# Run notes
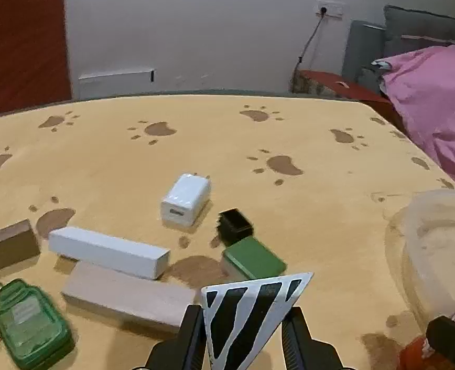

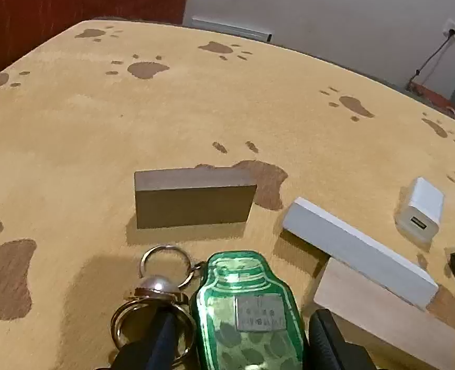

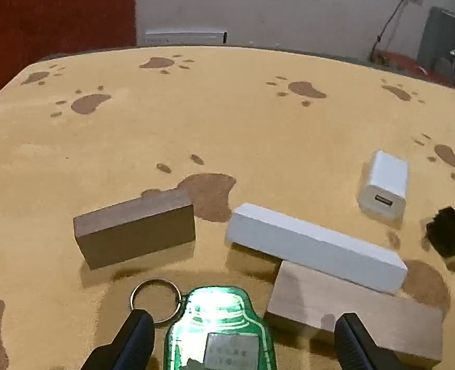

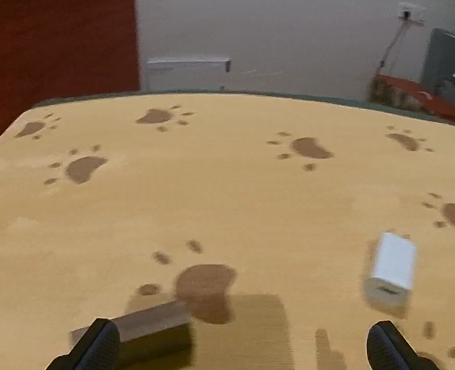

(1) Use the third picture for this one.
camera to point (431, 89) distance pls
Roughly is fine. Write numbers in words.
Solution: Forty-two centimetres
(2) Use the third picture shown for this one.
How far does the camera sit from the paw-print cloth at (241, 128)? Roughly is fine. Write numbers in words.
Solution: Twenty-six centimetres
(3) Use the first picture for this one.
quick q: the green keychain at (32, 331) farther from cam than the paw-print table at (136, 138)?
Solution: Nope
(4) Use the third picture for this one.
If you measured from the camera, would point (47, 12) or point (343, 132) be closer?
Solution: Point (343, 132)
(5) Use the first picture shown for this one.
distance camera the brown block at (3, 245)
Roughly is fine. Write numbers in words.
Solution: Twenty centimetres
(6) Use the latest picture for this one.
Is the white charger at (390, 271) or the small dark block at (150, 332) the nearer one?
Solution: The small dark block
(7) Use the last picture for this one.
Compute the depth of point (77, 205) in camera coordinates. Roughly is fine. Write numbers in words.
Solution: Twenty-four centimetres
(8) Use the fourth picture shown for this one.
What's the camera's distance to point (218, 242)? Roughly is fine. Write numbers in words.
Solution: Twenty-two centimetres
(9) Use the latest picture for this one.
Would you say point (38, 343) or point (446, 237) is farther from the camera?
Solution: Point (446, 237)
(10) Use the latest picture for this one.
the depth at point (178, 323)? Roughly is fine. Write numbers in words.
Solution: Fourteen centimetres
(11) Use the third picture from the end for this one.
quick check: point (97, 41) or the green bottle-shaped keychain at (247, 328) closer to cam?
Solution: The green bottle-shaped keychain at (247, 328)
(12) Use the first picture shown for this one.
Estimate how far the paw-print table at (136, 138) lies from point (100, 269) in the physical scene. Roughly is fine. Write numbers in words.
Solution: Twenty-two centimetres
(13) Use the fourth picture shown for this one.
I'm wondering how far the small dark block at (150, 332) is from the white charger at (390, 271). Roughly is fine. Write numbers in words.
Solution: Fourteen centimetres
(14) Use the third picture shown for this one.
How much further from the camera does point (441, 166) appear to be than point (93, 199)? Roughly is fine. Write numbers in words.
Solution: Six centimetres
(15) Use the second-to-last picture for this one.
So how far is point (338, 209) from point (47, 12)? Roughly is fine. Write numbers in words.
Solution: Sixty-two centimetres
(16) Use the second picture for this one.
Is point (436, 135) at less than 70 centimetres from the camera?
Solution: Yep
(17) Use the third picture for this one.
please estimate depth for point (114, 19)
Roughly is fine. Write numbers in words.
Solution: One hundred centimetres
